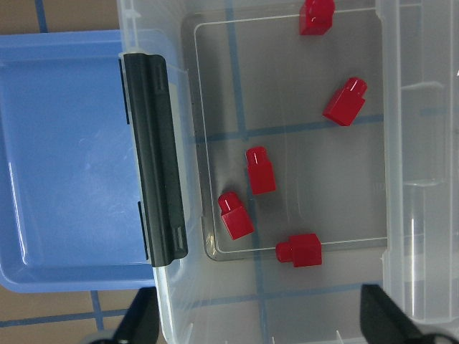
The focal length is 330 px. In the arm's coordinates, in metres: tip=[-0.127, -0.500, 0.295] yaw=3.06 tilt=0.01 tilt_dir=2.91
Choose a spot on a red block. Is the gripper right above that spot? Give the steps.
Red block: pixel (346, 103)
Where the gripper would land: (239, 191)
Error right in the image ≈ 0.129 m
Error up in the image ≈ 0.110 m
Image right, in the arm's axes = (cos(yaw), sin(yaw)) = (cos(3.06), sin(3.06)) = (-0.997, 0.082)
Image up, in the arm's axes = (-sin(yaw), cos(yaw)) = (-0.082, -0.997)
Move = error right * image right + error up * image up = 0.129 * (-0.997, 0.082) + 0.110 * (-0.082, -0.997) = (-0.138, -0.099) m
Goal = tip + move = (-0.127, -0.500) + (-0.138, -0.099) = (-0.265, -0.599) m
Distance to move = sqrt((-0.138)^2 + (-0.099)^2) = 0.170 m
Lined up (within 0.02 m)? 0.170 >= 0.02, so no
